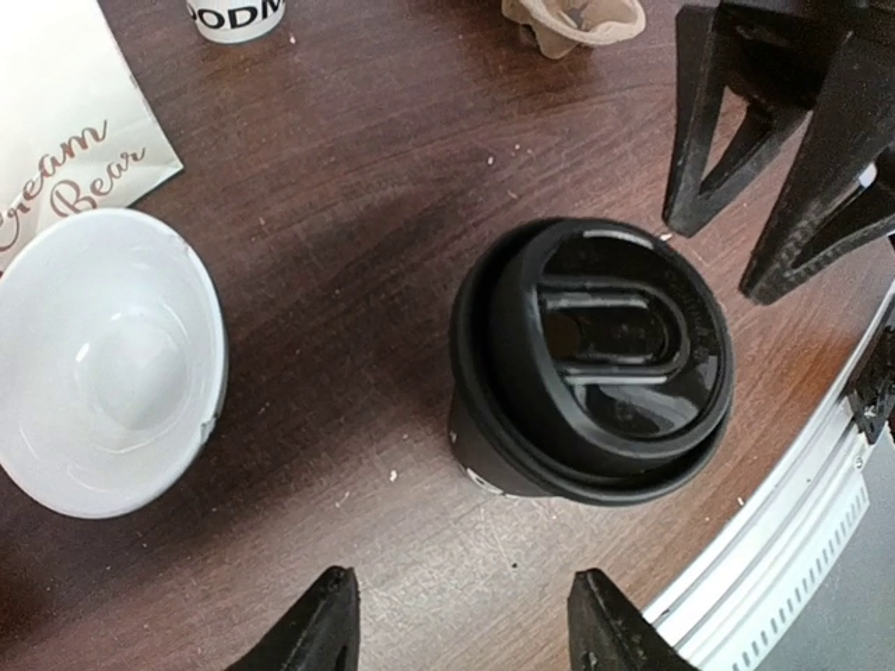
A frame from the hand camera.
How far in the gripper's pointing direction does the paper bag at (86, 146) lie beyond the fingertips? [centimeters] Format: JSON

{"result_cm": 11.1}

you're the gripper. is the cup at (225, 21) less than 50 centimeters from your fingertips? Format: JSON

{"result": true}

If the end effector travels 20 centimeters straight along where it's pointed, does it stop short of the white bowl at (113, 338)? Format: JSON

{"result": false}

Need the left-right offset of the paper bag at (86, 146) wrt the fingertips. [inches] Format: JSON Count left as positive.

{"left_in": 6.7}

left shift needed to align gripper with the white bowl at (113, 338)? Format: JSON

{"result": true}

